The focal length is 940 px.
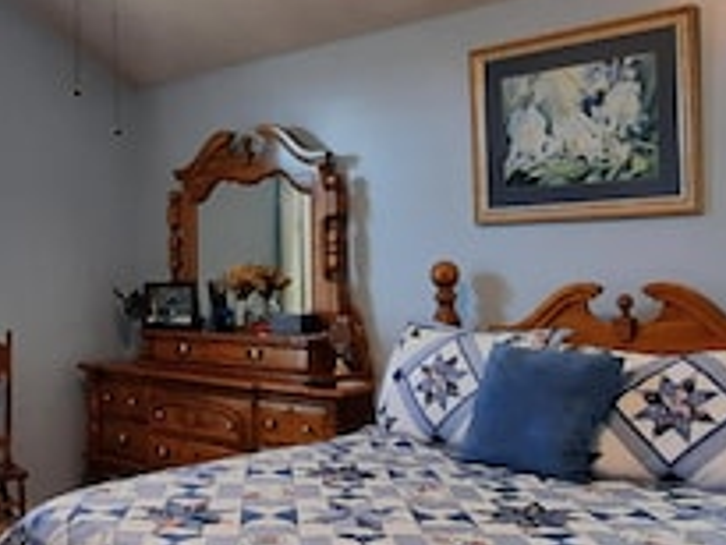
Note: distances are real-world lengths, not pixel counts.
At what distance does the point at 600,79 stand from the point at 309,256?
53.4 inches

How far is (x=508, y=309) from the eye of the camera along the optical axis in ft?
11.5

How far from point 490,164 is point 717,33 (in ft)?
2.73

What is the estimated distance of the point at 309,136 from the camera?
4032 millimetres

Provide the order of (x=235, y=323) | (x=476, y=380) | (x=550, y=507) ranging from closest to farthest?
(x=550, y=507), (x=476, y=380), (x=235, y=323)

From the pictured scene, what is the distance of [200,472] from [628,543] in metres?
1.07

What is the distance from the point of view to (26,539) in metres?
2.05

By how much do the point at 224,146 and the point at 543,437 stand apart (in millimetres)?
2244

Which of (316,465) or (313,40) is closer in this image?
(316,465)

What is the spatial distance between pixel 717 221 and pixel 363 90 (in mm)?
1460

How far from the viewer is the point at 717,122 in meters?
3.07

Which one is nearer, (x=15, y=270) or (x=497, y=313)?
(x=497, y=313)

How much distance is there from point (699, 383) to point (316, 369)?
1.57 m

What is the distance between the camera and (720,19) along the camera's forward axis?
305 centimetres

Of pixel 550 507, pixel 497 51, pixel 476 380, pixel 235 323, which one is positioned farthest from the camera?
pixel 235 323

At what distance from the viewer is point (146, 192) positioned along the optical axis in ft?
15.5

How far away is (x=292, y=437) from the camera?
3644 mm

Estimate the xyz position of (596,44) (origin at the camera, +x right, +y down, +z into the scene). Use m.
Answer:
(0.74, -0.75, 3.25)

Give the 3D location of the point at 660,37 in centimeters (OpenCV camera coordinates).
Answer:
(91, -74, 314)

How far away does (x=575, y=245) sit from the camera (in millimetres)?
3356

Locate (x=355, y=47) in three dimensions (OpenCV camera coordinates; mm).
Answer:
(-52, -922, 3894)

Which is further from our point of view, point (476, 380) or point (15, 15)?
point (15, 15)

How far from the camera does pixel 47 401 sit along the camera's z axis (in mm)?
4385
